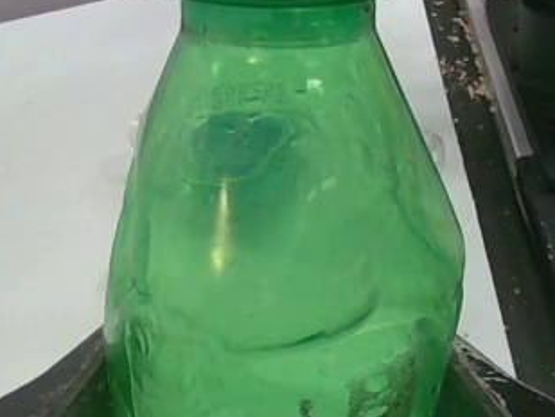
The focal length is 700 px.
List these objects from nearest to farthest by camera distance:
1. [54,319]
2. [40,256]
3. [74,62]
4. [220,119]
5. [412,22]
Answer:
1. [220,119]
2. [54,319]
3. [40,256]
4. [412,22]
5. [74,62]

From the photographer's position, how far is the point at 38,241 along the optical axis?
19.18 inches

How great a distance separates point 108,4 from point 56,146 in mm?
199

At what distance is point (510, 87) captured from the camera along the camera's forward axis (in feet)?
1.57

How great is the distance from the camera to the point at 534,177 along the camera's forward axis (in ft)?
1.39

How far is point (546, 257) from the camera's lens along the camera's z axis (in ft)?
1.26

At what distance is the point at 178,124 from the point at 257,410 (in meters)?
0.04

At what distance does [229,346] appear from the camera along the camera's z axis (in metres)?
0.09

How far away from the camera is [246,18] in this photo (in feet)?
0.27

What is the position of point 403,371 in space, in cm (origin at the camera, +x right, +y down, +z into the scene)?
(1.8, 2.3, 10.0)

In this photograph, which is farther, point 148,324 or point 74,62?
point 74,62

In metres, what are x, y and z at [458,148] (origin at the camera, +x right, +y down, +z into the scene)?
(0.118, -0.039, 0.458)

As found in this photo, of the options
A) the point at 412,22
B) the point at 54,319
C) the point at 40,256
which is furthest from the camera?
the point at 412,22

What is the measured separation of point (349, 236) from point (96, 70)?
565mm

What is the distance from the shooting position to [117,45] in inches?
24.95

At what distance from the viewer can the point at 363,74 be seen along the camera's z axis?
0.09m

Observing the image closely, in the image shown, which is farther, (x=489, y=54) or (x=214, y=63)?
(x=489, y=54)

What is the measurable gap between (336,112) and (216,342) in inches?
1.30

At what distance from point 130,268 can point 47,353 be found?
355 mm

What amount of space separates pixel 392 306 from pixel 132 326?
0.118 feet

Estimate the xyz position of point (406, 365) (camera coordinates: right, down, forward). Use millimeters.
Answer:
(19, 23, 100)

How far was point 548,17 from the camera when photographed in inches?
16.44
